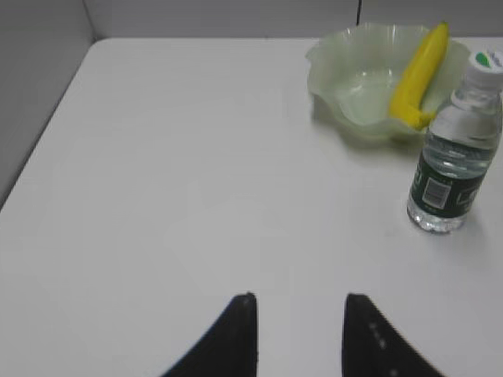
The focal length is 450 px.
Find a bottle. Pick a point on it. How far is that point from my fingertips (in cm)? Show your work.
Where the fingertips would meet: pixel (299, 338), depth ≈ 12.0 cm
Bottle: pixel (455, 157), depth ≈ 37.8 cm
Ahead = object depth - fingertip depth = 37.8 - 12.0 = 25.8 cm
Right of the fingertips ≈ 13.4 cm
Down from the fingertips ≈ -7.4 cm
Straight-line distance = √(ahead² + right² + down²) = √(25.8² + 13.4² + (-7.4)²) = 30.0 cm
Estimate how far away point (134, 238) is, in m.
0.44
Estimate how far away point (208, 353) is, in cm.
8.7
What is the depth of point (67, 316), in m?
0.39
